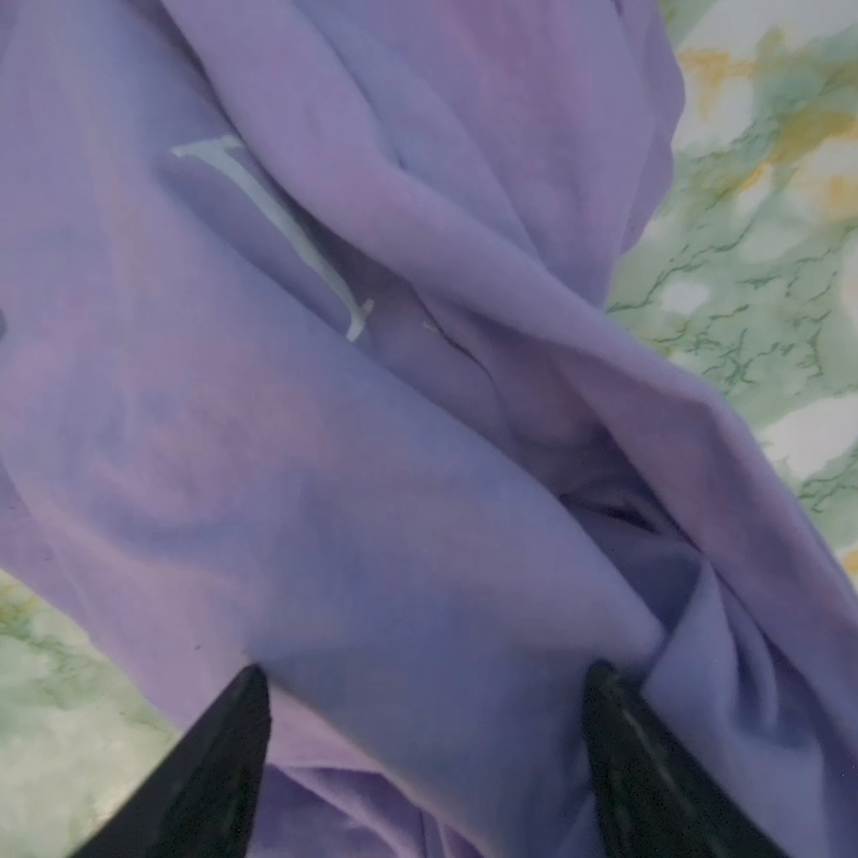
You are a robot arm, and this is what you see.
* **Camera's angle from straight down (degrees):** 4
